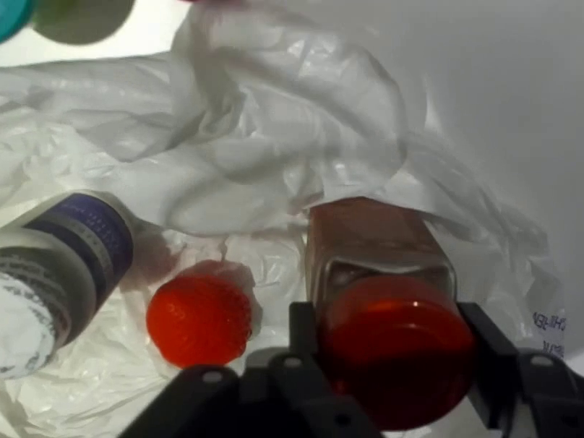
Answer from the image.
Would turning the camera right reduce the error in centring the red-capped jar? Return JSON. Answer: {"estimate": "yes"}
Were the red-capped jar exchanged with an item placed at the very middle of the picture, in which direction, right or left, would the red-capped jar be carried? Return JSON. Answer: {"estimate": "left"}
